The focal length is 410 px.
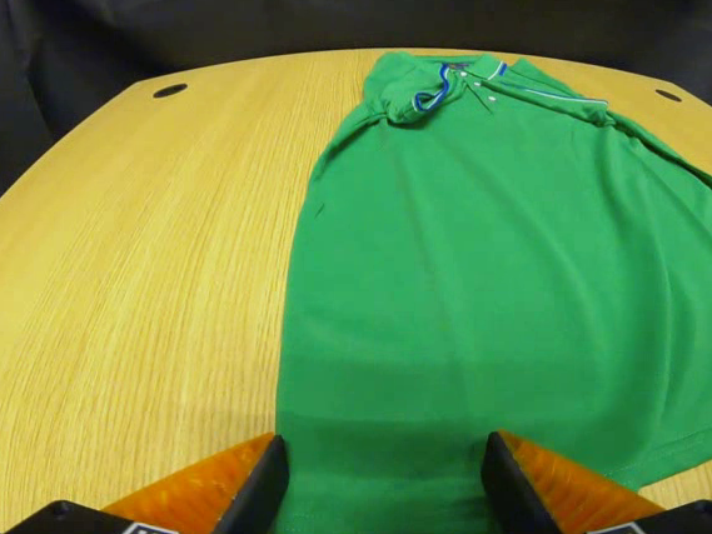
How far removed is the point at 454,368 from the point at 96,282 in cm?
20.9

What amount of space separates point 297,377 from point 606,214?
0.212 m

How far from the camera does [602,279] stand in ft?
0.586

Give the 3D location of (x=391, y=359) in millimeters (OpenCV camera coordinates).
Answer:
(14, 43, 159)

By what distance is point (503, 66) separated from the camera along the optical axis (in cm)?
43.1

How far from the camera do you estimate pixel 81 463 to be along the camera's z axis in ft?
0.411

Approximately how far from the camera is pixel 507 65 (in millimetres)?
438

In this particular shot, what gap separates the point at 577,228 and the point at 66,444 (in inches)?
11.82

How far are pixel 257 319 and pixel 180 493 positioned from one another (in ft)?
0.329

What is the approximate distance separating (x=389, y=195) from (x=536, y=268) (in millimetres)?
101

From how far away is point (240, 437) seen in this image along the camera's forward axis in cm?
13.7

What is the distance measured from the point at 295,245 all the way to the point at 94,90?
2.419 feet

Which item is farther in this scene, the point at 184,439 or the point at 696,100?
the point at 696,100

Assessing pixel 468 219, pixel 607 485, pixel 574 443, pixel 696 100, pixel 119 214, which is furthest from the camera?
pixel 696 100

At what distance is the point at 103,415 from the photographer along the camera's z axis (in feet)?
0.471

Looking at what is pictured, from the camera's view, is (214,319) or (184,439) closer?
(184,439)

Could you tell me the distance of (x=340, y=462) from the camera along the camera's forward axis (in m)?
0.130

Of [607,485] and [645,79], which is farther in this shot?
[645,79]

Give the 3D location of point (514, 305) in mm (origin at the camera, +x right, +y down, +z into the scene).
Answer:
(73, 20, 173)

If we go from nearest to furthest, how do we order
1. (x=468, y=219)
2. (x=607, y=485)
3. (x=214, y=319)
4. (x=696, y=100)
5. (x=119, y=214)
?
(x=607, y=485) → (x=214, y=319) → (x=468, y=219) → (x=119, y=214) → (x=696, y=100)

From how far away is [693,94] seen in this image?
56.7 centimetres

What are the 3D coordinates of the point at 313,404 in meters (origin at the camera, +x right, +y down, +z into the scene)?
(-0.017, 0.060, 0.146)

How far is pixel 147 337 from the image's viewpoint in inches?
6.91
